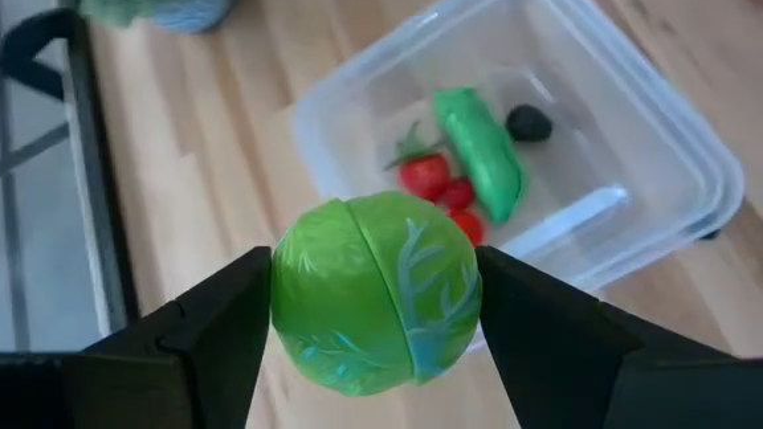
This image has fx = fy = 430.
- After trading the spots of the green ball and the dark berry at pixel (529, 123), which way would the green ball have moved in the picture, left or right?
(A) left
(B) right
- (B)
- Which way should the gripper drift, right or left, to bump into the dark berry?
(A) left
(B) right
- (B)
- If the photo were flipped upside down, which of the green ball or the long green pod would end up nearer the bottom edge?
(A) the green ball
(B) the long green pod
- (B)
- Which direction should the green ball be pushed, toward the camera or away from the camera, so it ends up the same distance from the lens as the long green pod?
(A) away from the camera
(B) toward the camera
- (A)
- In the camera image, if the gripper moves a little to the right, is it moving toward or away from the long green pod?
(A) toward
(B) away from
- (A)
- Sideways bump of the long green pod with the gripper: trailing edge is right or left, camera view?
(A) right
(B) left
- (B)
